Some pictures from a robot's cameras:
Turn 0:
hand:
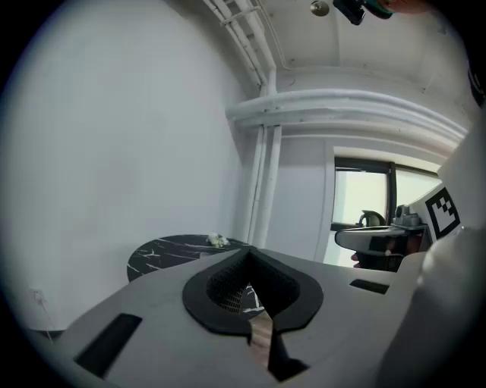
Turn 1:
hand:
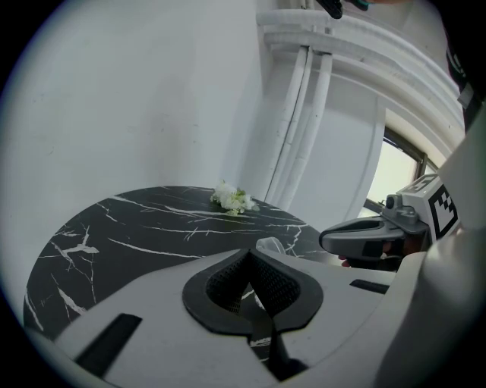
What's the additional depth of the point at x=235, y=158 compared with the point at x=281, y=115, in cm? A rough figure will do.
19 cm, approximately.
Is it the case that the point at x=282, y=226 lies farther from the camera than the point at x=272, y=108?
No.
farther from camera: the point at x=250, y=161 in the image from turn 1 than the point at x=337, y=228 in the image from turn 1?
Yes.
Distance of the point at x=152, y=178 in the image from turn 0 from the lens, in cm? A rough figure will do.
Depth: 60 cm.
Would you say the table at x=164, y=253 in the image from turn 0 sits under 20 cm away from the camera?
No.
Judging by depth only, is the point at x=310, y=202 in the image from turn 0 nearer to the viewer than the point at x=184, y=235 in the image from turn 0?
No.
